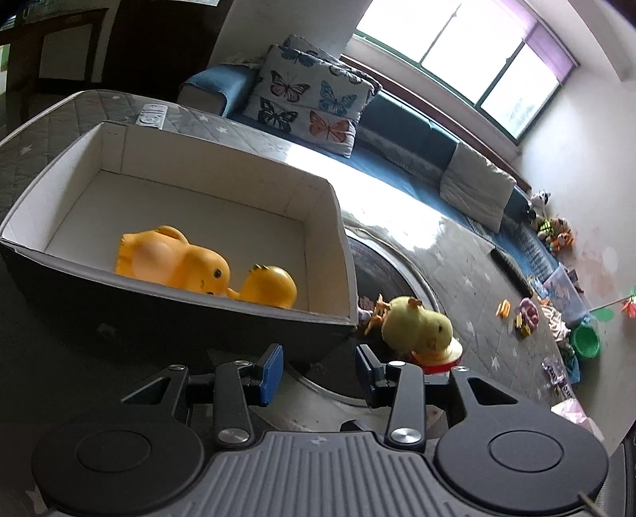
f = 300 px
- depth at the remote control at (151,115): 357 mm
- the smaller round duck at (270,286) camera depth: 192 mm
- camera range gap the dark round plate at (378,275) over the cardboard box at (179,314): 209 mm
- depth to the larger duck at (171,259): 195 mm
- estimated depth of the pale yellow chick at (417,326): 274 mm
- camera range to pixel (479,82): 1965 mm
- distance from pixel (479,82) to the dark round plate at (378,275): 2773 mm
- front-most of the small orange toy at (376,312), pixel (553,140): the small orange toy at (376,312)
